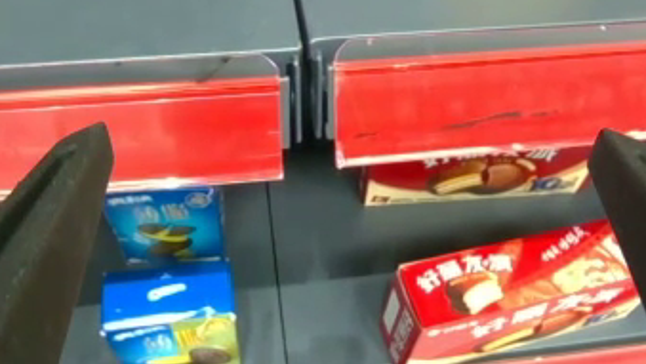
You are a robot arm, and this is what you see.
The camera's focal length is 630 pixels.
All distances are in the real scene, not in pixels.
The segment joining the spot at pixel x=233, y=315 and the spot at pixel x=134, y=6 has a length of twenty-eight centimetres.
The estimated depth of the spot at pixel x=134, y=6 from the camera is twenty-two centimetres.
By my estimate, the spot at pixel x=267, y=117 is twenty-two centimetres from the camera.
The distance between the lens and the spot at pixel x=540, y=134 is twenty-three centimetres.
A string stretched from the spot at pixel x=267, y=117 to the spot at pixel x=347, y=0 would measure five centimetres.
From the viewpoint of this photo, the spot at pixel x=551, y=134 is twenty-three centimetres away.
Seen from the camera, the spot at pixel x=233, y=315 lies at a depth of forty-five centimetres.
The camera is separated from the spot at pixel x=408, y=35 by twenty-two centimetres.
